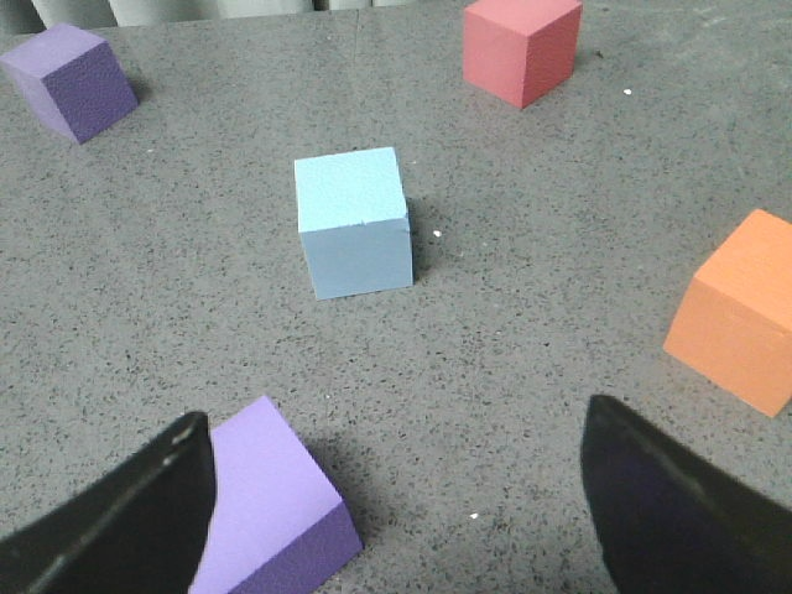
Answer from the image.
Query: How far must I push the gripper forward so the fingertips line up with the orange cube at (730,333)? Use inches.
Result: 6.4 in
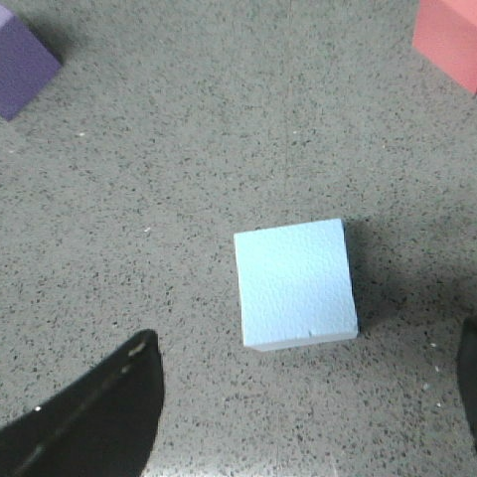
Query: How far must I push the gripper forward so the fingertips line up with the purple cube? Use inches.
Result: 10.9 in
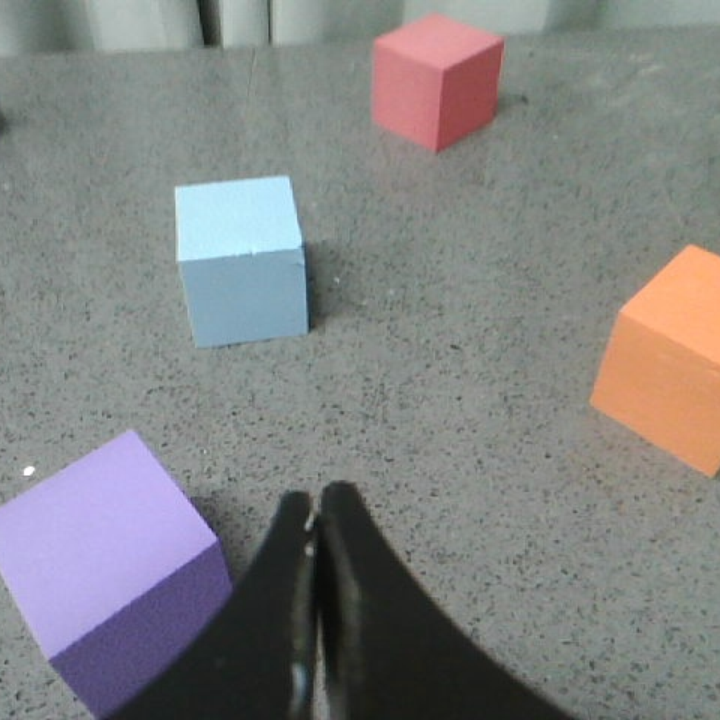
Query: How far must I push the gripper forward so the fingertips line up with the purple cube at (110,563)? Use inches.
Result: 4.0 in
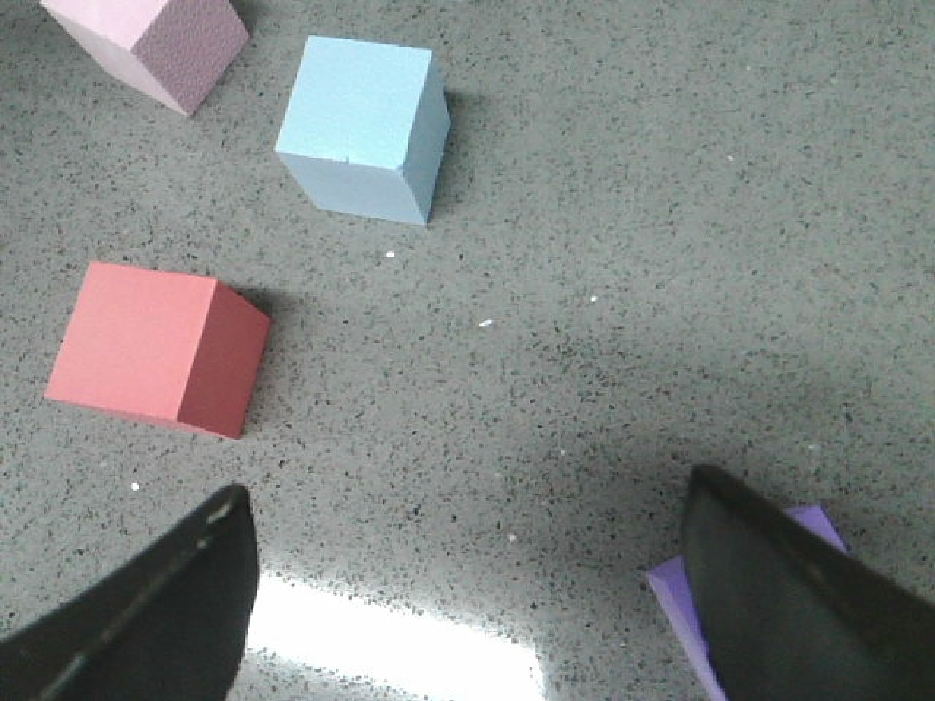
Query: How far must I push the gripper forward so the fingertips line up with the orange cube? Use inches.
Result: 7.1 in
